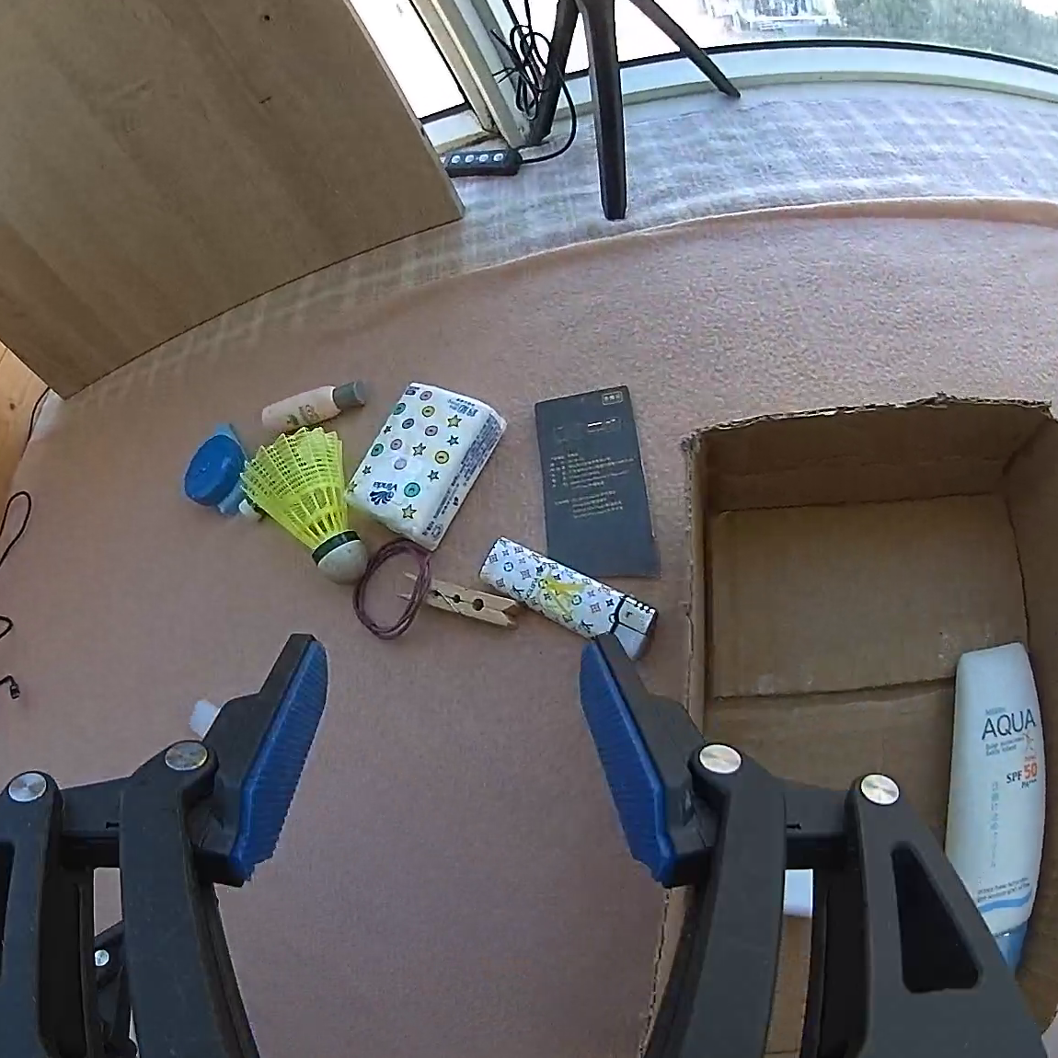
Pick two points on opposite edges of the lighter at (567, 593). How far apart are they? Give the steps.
Physical size ≈ 2.4 cm
Edges: (554, 622), (578, 572)
Size in the image = √((578 - 554)² + (622 - 572)²) = 55 px
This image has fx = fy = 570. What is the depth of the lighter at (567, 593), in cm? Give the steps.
Depth = focal length × physical size / size in the image = 570 × 2.4 / 55 = 24.9 cm
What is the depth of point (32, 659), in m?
0.420
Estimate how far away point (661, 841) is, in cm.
6.4
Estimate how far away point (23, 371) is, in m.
0.610
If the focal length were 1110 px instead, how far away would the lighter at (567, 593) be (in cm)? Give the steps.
Depth = focal length × physical size / size in the image = 1110 × 2.4 / 55 = 48.4 cm
